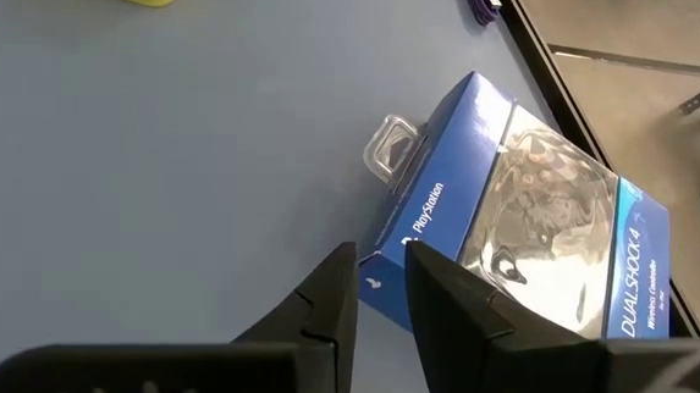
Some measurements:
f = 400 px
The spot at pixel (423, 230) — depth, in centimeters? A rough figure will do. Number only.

20

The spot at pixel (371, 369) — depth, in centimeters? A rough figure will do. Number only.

23

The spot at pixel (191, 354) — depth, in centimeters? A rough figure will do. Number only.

3

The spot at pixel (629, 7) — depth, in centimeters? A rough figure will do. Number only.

265

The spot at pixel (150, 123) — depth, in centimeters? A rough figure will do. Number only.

25

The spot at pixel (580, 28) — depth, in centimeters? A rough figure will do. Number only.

228

